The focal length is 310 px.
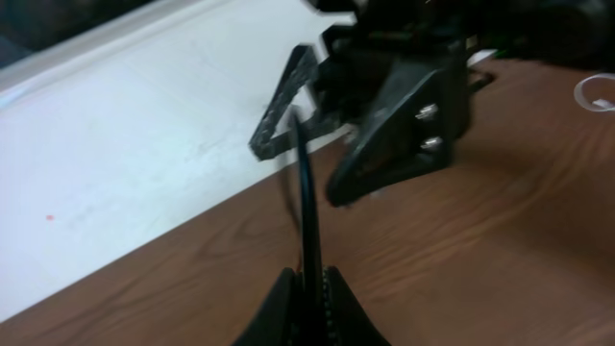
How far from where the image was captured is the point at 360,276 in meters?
0.512

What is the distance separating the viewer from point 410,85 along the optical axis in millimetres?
141

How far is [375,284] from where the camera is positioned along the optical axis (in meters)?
0.498

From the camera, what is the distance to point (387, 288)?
48.9 cm

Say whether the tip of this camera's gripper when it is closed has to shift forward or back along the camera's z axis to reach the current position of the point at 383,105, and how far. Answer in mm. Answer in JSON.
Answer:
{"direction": "forward", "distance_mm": 50}

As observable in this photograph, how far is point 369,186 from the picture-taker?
6.25 inches

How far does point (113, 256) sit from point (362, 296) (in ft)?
1.691

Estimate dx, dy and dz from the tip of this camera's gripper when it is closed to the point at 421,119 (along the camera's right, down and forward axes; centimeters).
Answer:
(5.5, -6.0, 5.7)

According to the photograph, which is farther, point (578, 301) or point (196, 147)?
point (196, 147)

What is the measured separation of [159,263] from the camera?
0.623 meters

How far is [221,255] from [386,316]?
1.053 ft

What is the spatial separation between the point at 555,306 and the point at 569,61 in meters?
0.409

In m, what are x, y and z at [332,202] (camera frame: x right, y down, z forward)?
(0.011, 0.014, 0.151)

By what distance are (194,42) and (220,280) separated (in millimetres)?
403

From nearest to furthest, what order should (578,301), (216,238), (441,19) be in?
(441,19) < (578,301) < (216,238)

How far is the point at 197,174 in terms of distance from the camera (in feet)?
2.005

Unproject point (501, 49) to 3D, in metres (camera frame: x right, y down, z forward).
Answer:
(0.112, -0.073, 0.182)

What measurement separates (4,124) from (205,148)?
0.899 feet

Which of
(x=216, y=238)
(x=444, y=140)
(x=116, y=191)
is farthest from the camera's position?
(x=216, y=238)

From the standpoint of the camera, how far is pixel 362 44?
0.594 feet

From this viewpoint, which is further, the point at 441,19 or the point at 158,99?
the point at 158,99

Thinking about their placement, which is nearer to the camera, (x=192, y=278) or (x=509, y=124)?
(x=192, y=278)

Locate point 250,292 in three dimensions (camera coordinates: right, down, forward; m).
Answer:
(-0.103, 0.206, 0.539)

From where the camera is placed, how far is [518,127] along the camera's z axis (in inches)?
24.47

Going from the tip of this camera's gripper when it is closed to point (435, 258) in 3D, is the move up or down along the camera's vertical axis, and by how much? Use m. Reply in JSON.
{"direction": "down", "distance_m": 0.103}

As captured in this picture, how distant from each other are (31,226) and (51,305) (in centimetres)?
20.3

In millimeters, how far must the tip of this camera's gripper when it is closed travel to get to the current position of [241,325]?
477
